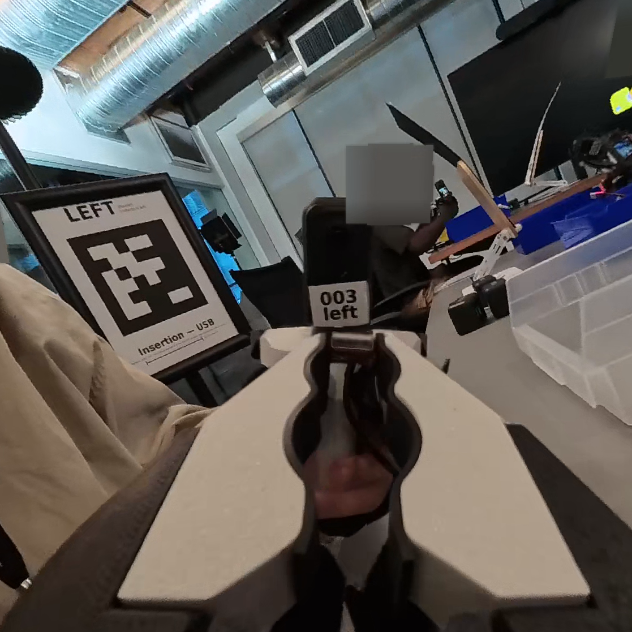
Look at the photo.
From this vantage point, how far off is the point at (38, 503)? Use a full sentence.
Measured from the camera, the point at (38, 503) is 28.1 cm away.
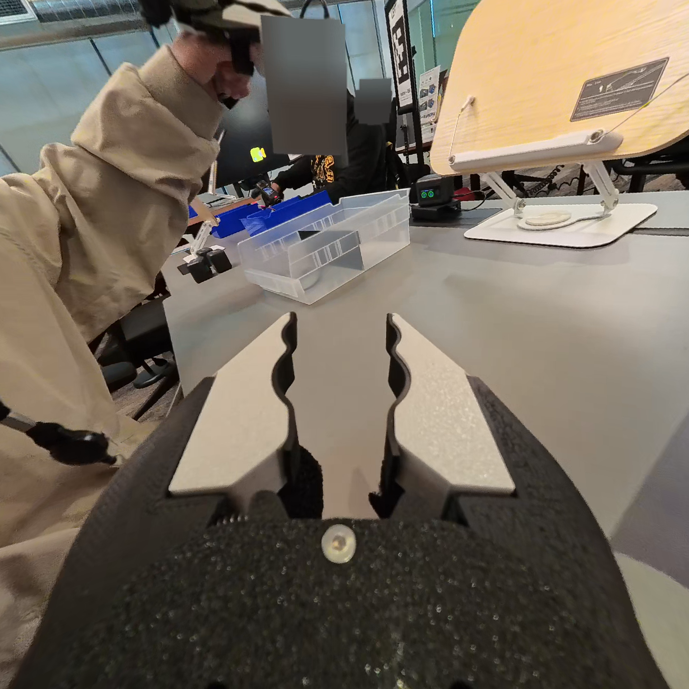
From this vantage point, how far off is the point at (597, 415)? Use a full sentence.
Measured from the camera, the point at (597, 415) is 19.9 cm away.
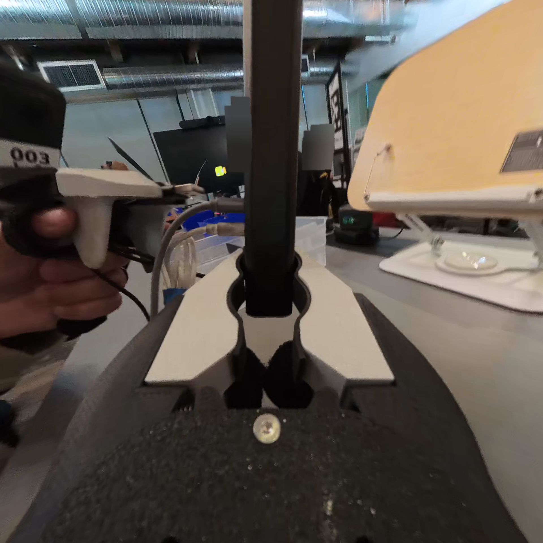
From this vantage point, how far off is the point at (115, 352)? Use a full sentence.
Measured from the camera, the point at (115, 352) is 35.5 cm away.
